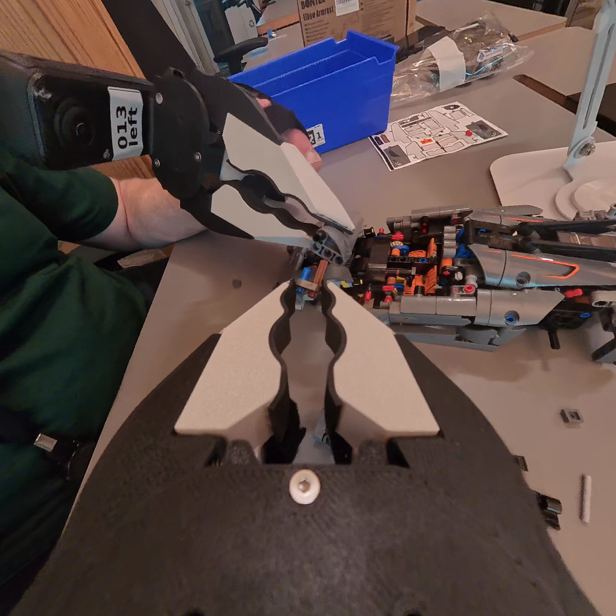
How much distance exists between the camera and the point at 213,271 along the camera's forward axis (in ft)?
1.11

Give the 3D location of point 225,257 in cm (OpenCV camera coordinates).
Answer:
(-11.2, -6.8, 34.9)

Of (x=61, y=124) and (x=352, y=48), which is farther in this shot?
(x=352, y=48)

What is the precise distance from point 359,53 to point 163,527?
2.176 feet

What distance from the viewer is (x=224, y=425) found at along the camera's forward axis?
64mm

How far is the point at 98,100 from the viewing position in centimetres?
14.0

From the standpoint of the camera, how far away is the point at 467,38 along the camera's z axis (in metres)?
0.45

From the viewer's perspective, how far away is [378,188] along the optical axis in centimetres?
35.5

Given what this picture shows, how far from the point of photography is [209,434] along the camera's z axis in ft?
0.20

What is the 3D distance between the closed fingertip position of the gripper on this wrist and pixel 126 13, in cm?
135.5

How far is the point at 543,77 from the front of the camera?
0.42 m

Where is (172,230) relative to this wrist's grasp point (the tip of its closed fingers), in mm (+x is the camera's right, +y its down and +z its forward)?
(-199, -99, 227)

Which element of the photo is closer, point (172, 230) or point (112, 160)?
point (112, 160)

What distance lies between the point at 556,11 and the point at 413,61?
57.0 cm

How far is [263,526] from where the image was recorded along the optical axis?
1.74 inches

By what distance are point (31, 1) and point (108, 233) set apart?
1.260 feet

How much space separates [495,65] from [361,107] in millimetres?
252

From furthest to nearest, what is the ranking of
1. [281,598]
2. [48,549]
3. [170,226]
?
[170,226] > [48,549] > [281,598]

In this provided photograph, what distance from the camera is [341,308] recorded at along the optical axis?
108mm

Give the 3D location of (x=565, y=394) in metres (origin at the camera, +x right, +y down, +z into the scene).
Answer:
(0.174, 0.058, 0.174)

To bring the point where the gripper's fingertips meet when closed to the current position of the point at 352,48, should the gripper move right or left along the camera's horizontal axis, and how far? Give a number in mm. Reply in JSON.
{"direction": "right", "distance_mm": 83}

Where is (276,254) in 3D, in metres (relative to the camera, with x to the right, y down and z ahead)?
(-0.041, -0.068, 0.328)

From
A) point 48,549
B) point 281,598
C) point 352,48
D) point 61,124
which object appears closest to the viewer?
point 281,598

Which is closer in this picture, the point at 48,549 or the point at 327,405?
the point at 327,405

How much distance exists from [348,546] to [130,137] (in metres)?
0.24

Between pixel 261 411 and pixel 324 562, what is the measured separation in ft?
0.11

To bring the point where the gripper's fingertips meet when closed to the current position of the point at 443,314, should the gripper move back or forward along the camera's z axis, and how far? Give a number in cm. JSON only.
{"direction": "forward", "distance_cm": 2.8}
